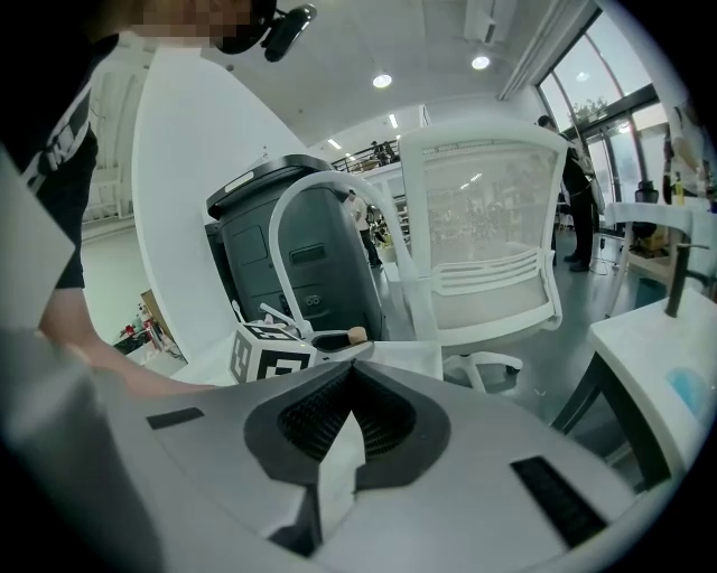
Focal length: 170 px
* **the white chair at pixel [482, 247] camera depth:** 35.0 centimetres
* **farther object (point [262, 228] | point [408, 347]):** point [262, 228]
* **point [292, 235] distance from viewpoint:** 52.5 centimetres
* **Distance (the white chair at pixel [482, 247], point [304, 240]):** 51.0 centimetres
